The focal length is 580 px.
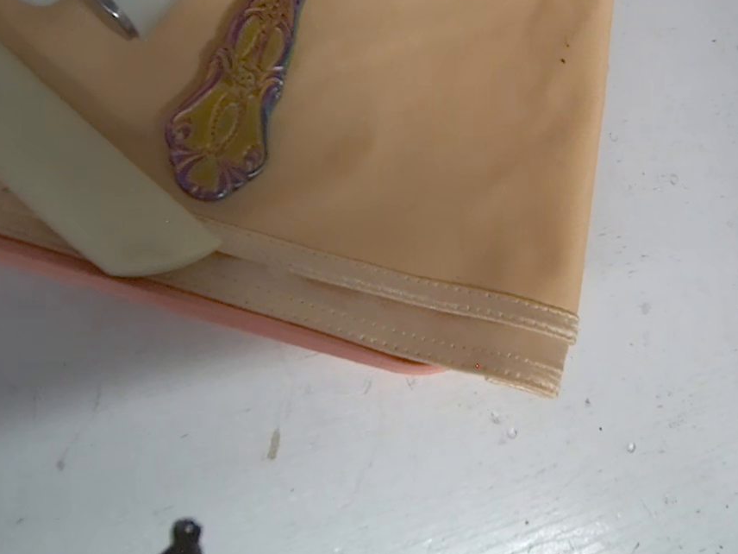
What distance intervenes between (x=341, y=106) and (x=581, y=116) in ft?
0.243

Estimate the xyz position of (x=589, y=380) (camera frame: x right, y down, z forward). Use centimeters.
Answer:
(8.0, 3.5, 20.1)

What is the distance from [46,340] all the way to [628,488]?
0.187m

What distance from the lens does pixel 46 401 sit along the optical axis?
0.169 metres

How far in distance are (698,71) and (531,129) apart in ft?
0.327

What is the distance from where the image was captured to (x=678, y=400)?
0.684ft

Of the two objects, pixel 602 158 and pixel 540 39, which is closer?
pixel 540 39

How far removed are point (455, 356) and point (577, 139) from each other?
0.237 feet

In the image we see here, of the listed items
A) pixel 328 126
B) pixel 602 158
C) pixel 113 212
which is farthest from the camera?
pixel 602 158

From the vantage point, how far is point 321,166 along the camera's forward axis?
0.581ft

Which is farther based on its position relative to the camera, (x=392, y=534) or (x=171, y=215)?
(x=392, y=534)

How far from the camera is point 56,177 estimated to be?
155 mm

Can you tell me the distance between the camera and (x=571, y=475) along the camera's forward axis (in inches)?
7.82

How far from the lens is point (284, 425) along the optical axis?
180 mm

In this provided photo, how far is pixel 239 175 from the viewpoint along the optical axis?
170mm

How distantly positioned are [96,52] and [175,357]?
79 millimetres

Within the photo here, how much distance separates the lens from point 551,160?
0.170 m

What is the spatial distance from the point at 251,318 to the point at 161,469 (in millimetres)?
44

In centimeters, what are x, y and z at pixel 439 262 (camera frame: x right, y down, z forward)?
(2.2, -0.4, 17.6)

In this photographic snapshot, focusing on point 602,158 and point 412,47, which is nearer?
point 412,47

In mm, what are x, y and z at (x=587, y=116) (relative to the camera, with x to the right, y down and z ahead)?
(68, -47, 169)

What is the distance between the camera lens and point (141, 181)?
0.521ft

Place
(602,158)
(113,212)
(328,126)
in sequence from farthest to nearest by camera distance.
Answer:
(602,158)
(328,126)
(113,212)
